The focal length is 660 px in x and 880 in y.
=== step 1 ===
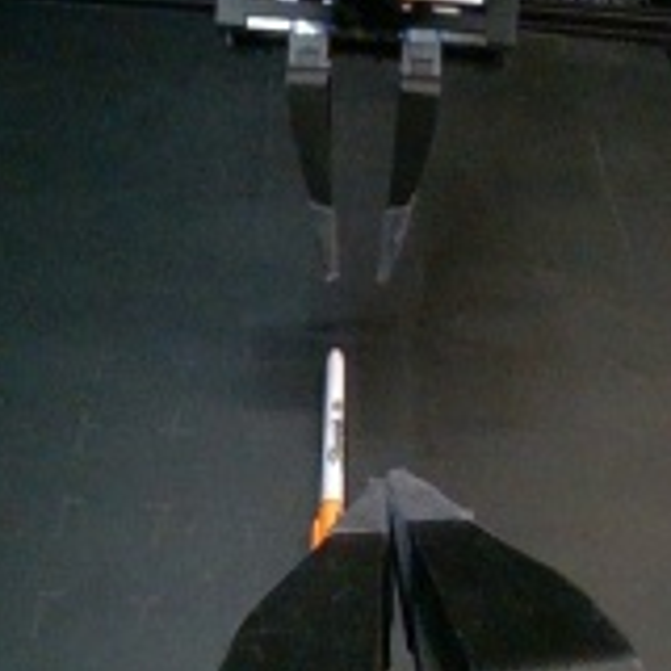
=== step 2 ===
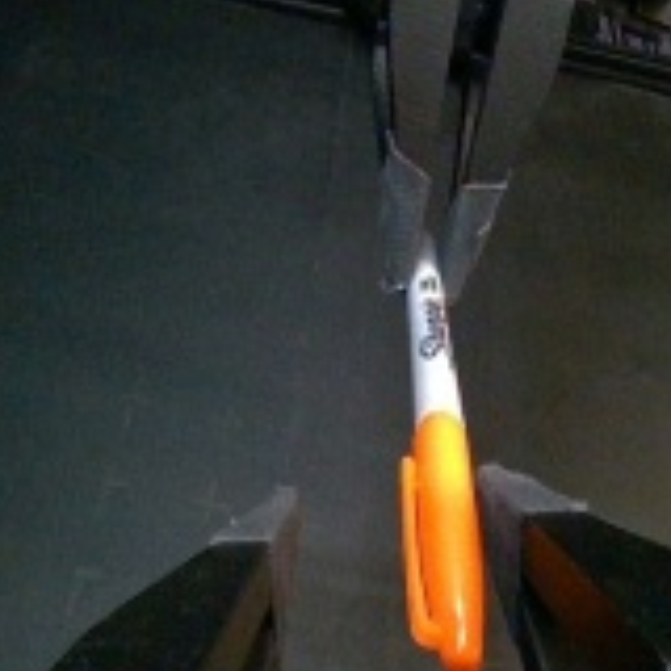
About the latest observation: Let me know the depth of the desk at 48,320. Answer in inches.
15.3 in.

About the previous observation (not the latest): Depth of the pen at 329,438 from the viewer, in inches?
14.5 in.

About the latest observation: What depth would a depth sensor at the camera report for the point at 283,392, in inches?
14.8 in.

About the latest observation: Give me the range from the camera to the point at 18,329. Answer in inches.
15.1 in.

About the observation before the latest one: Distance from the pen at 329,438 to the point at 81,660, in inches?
5.9 in.

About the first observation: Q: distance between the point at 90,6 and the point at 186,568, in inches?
18.6 in.

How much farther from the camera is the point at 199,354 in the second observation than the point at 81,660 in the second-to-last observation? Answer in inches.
2.9 in.

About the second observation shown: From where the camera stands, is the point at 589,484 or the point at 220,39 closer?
The point at 589,484.

